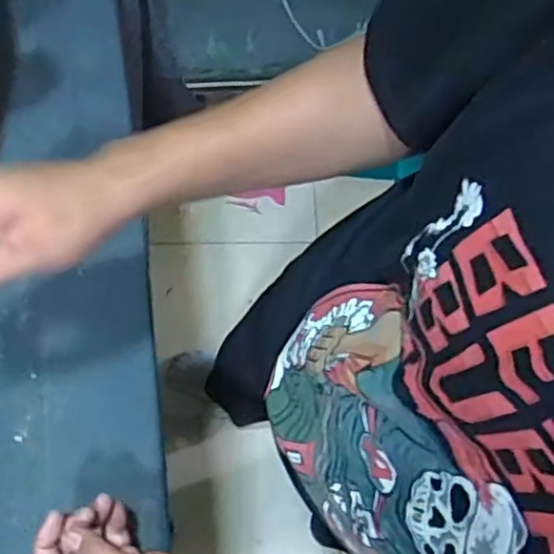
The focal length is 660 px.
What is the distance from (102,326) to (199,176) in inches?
9.75

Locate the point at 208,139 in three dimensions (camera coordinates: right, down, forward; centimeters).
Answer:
(-4.5, -8.5, 40.3)

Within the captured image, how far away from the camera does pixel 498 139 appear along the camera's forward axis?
0.283 m

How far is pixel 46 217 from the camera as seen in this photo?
1.163 ft

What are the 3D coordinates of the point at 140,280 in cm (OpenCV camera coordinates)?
(-13.2, 0.3, 60.9)

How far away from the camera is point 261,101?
0.427 metres

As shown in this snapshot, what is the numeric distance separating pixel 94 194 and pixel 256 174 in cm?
11.8

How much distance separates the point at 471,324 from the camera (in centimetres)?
28.8

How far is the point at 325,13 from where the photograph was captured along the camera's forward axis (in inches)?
40.38

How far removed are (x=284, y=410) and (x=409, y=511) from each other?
0.135 m

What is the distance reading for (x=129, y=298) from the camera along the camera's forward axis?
23.93 inches

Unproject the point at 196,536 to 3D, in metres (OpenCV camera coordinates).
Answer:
(-0.184, 0.562, 1.435)

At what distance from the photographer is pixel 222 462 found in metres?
1.494

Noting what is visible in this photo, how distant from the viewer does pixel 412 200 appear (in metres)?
0.351

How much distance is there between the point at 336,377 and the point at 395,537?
90 mm

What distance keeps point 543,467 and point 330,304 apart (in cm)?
20.0

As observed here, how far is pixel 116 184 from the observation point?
378mm
